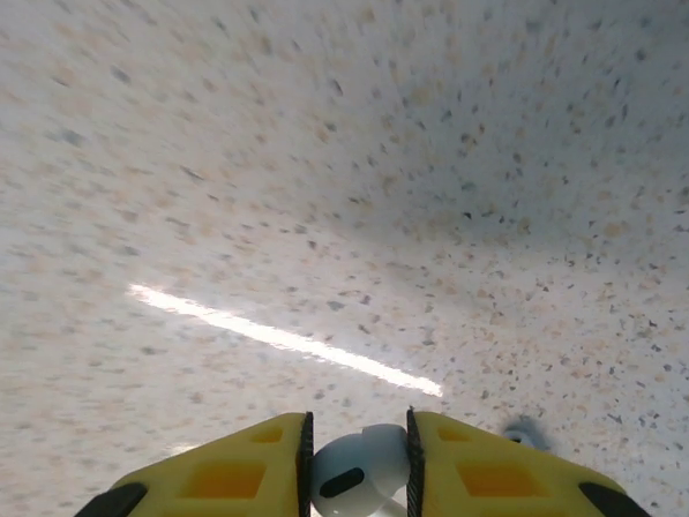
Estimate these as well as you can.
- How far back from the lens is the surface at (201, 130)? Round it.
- About 0.13 m.
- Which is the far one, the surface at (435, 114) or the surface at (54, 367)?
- The surface at (54, 367).
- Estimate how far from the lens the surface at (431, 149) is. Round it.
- About 0.13 m.
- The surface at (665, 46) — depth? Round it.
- About 0.11 m.
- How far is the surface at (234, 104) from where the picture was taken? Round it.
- About 0.13 m.
